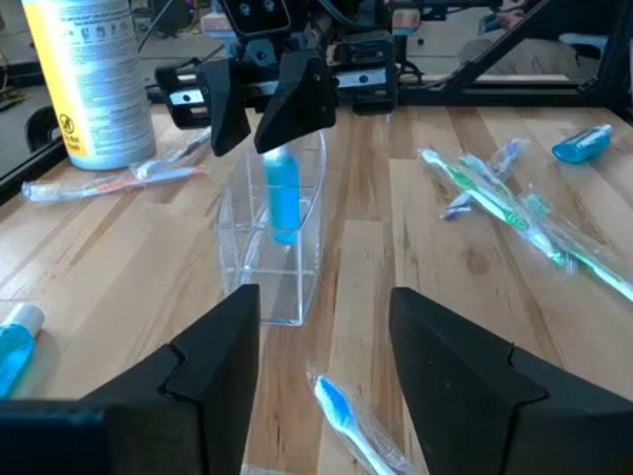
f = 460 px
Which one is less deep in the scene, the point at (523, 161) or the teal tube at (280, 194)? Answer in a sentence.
Of the point at (523, 161) and the teal tube at (280, 194), nearest the camera position is the teal tube at (280, 194).
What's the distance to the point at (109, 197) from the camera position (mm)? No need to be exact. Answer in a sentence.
Relative to the camera, the point at (109, 197) sits at a depth of 484 mm.
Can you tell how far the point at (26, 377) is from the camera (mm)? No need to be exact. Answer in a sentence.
From where the picture was taken, the point at (26, 377) is about 287 mm away.
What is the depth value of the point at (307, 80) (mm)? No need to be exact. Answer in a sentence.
The picture puts the point at (307, 80) at a depth of 304 mm.
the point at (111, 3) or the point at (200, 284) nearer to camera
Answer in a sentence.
Of the point at (111, 3) and the point at (200, 284), the shallower in depth is the point at (200, 284).
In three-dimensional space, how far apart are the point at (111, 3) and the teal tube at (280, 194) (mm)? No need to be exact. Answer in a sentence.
Between the point at (111, 3) and the teal tube at (280, 194), the distance is 307 mm.
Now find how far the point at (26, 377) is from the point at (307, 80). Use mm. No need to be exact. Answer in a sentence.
A string stretched from the point at (307, 80) to the point at (26, 377) would measure 268 mm.
